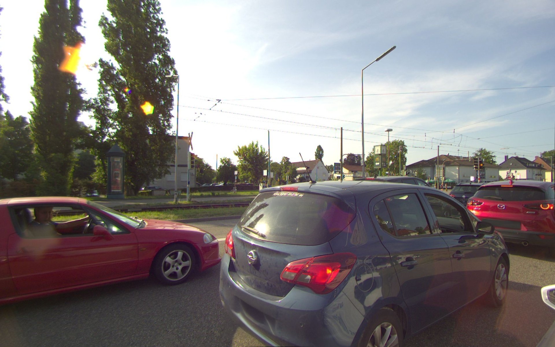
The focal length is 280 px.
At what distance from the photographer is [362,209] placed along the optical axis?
2199 mm

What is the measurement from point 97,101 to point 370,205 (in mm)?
37830

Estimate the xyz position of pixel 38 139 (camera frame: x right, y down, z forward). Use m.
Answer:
(-28.44, -4.12, 33.63)

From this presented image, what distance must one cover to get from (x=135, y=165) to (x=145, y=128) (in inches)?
259

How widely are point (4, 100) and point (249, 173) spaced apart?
132 feet

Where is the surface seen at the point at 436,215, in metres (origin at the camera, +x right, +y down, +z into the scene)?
(2.18, 0.54, 3.97)

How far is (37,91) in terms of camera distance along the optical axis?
34.1 meters

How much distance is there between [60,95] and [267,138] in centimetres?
3146

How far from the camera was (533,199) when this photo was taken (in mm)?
5668

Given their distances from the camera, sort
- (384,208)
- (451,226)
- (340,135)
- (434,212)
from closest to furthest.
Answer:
(384,208)
(451,226)
(434,212)
(340,135)

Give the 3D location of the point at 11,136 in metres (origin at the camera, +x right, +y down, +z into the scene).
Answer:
(-48.98, -6.83, 51.89)

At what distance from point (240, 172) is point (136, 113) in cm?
3002

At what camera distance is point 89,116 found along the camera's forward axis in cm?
3730

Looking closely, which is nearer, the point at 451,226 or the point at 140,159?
the point at 451,226

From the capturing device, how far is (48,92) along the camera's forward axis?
33.4m

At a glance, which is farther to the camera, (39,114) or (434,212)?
(39,114)

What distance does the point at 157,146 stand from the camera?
1509 inches

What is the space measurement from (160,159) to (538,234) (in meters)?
37.4

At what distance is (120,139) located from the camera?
3384cm

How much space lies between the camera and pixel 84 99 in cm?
3203

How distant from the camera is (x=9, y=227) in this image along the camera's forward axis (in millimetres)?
3170

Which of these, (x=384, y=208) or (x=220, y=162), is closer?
(x=384, y=208)

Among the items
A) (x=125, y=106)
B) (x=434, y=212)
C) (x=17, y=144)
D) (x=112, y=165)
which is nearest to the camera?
(x=434, y=212)
